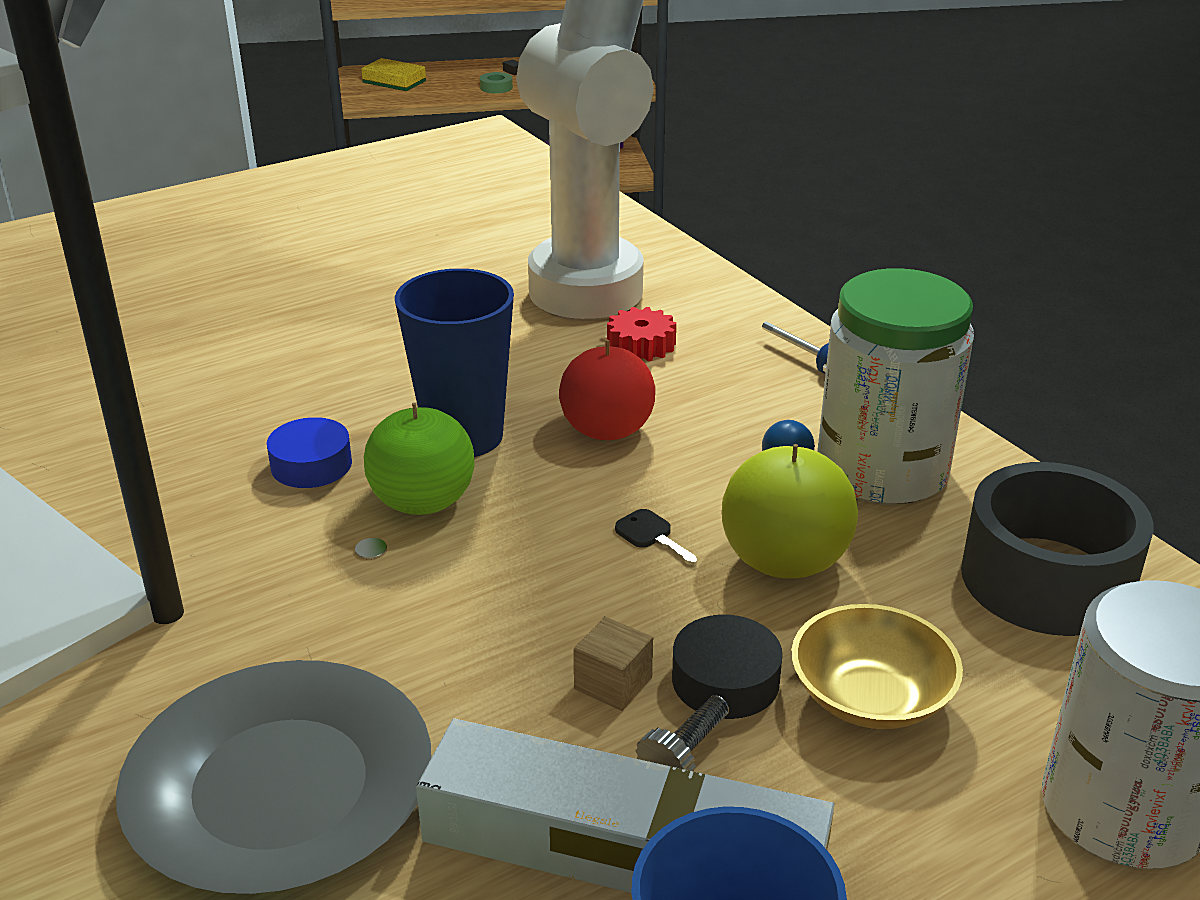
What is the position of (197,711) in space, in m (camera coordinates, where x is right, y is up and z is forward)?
(-0.196, -0.128, 0.676)

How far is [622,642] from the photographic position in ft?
2.271

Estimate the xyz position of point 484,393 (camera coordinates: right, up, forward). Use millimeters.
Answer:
(-71, 35, 851)

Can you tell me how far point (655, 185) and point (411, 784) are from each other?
206.5cm

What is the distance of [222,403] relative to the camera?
3.058 feet

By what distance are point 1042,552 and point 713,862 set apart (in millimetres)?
283

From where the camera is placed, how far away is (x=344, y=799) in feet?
2.102

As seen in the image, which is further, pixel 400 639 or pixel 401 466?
pixel 401 466

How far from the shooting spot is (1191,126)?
10.950 ft

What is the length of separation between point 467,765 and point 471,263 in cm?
57.1

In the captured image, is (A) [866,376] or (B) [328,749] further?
(A) [866,376]

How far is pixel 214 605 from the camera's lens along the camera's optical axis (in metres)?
0.760

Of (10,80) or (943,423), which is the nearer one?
(10,80)

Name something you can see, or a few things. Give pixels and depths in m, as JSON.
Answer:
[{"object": "cap", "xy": [727, 664], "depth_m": 0.691}, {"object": "key", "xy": [650, 532], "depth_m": 0.808}]

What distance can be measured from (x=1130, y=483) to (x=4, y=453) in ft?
5.624

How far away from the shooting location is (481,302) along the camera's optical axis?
0.875 meters

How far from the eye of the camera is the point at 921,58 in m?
3.752

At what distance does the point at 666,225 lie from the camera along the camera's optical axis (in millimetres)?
1163
